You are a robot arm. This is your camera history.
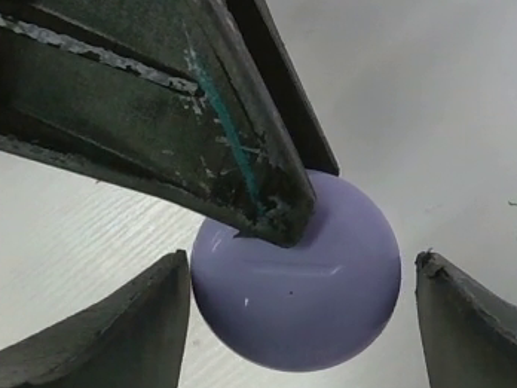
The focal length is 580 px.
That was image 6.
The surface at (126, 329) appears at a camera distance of 10.1 centimeters.
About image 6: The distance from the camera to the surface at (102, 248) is 28.7 centimeters.
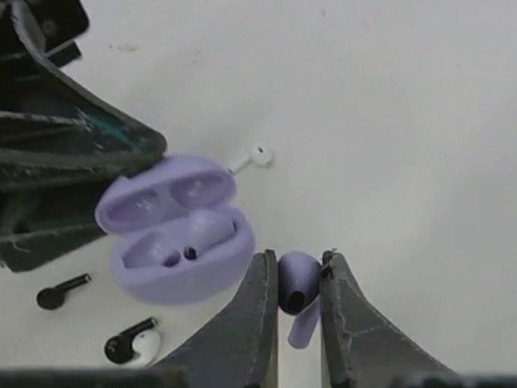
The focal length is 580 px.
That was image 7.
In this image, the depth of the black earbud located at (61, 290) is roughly 36.4 centimeters.
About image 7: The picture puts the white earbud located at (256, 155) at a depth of 40.7 centimeters.
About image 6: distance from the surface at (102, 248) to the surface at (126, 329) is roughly 19.4 centimeters
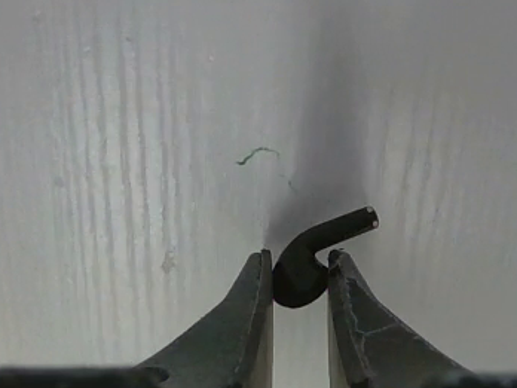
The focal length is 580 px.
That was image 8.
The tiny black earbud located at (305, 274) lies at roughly 15.0 centimeters from the camera.
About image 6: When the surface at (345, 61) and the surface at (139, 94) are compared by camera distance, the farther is the surface at (345, 61).
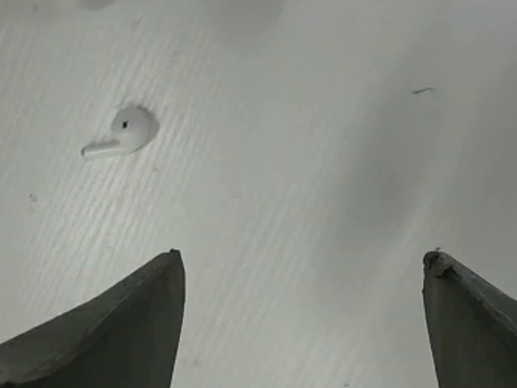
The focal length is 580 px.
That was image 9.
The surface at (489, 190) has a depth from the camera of 24.2 centimeters.
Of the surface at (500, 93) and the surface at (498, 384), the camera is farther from the surface at (500, 93).
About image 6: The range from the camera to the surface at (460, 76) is 25.4 centimeters.
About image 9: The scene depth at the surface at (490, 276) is 24.8 centimeters.
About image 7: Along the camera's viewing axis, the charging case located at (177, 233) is 19.6 centimeters out.
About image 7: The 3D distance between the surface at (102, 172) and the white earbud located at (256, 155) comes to 21.6 centimeters.
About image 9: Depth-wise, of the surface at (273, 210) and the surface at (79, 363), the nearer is the surface at (79, 363).
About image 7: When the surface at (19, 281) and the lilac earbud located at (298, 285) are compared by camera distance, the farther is the surface at (19, 281).
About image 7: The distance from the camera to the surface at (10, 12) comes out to 25.8 centimeters.
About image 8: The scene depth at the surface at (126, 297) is 16.5 centimeters.
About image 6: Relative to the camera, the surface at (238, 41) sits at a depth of 11.0 centimeters.
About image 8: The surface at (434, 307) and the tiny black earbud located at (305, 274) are 4.0 centimeters apart.
